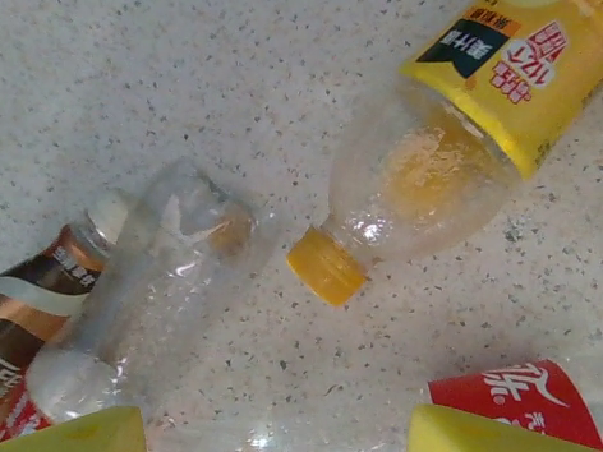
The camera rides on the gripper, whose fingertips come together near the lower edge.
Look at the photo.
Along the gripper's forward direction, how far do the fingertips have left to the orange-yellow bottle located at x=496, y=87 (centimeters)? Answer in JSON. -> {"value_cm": 9.2}
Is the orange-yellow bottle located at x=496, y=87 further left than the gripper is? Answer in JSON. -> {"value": false}
